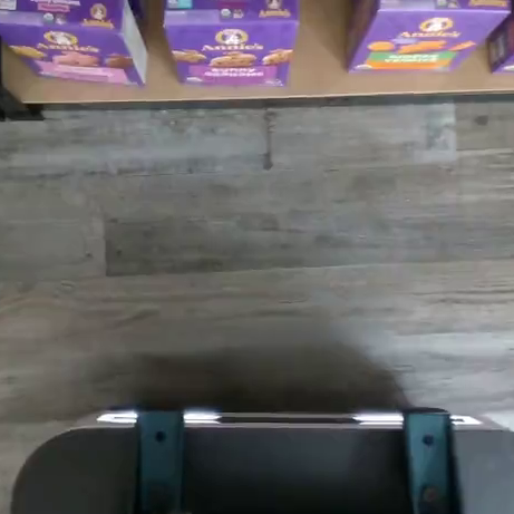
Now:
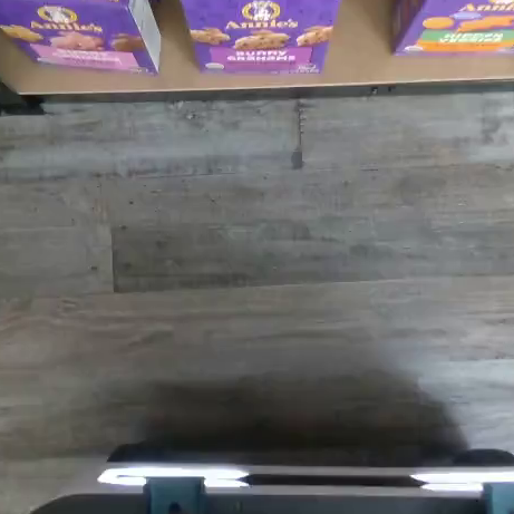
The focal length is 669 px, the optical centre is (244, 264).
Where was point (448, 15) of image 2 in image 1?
[389, 40]
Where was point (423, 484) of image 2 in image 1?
[360, 422]
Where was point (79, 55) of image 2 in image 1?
[77, 70]
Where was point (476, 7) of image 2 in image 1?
[411, 34]
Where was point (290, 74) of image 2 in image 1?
[259, 87]
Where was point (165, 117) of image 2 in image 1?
[151, 123]
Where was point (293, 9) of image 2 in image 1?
[258, 36]
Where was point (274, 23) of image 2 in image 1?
[243, 46]
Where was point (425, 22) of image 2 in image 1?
[370, 46]
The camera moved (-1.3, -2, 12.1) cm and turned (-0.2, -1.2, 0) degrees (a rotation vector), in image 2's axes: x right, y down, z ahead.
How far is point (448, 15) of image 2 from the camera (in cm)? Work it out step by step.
Same point in image 1: (389, 40)
Lens distortion: small
Corrected for the turn = (389, 40) rotated by (0.2, 1.2, 0) degrees = (404, 36)
Disparity in x = 404 - 448 = -44 px
Pixels from centre = 404 - 244 = 160 px
Depth = (focal length * move right - pixels from centre * move ahead) / disparity = (669 * (-1.3) - 160 * 12.1) / (-44) = (-869.7 - 1936) / (-44) = -2805.7 / (-44) = 63.8 cm
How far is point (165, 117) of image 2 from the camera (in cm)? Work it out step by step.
Same point in image 1: (151, 123)
Lens distortion: small
Corrected for the turn = (151, 123) rotated by (0.2, 1.2, 0) degrees = (165, 121)
Disparity in y = 121 - 117 = 4 px, too small to triangulate
Estimated depth ≈ 84.4 cm
